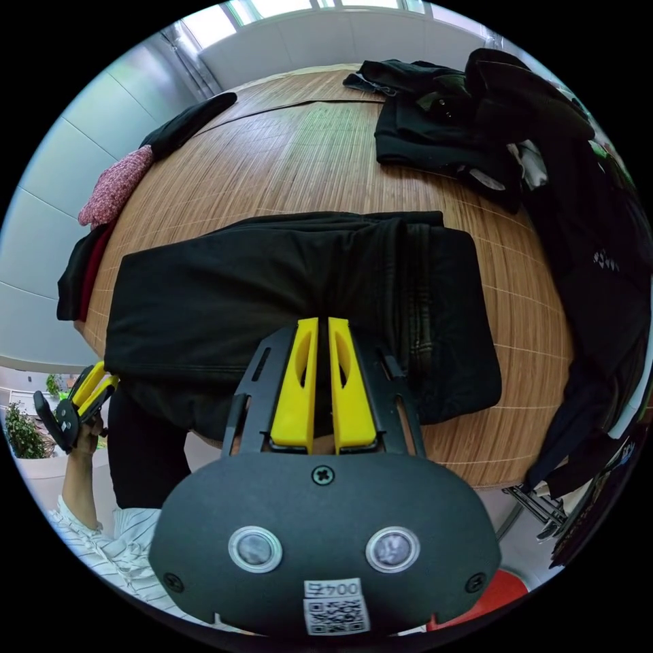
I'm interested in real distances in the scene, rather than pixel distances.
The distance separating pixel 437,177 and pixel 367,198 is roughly 16 centimetres.
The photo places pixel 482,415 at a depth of 19 centimetres.
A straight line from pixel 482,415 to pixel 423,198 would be 34 centimetres long.
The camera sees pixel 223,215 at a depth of 29 centimetres.
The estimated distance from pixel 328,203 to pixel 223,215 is 20 centimetres.
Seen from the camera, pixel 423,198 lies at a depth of 24 centimetres.
